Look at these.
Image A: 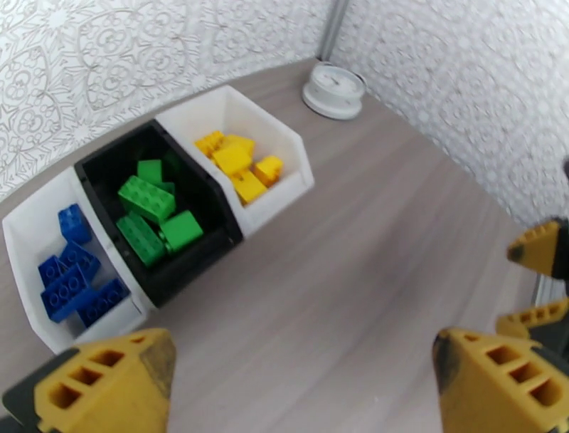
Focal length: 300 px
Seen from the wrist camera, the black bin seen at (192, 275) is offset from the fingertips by 106 millimetres to the left.
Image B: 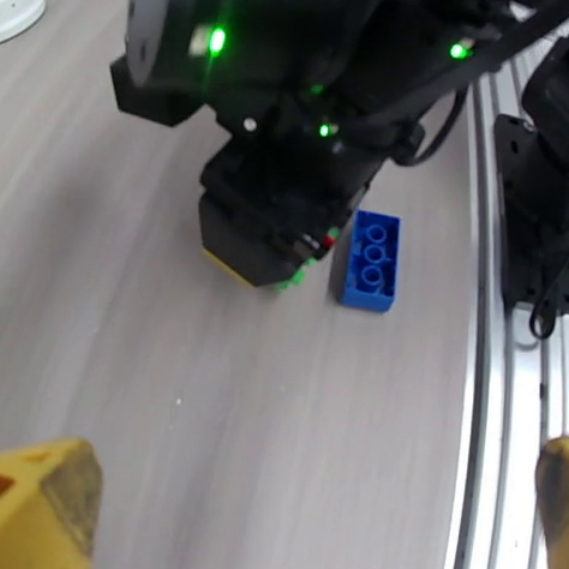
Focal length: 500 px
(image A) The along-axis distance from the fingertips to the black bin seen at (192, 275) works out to 155 millimetres.
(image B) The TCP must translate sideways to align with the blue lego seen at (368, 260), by 37 millimetres to the right.
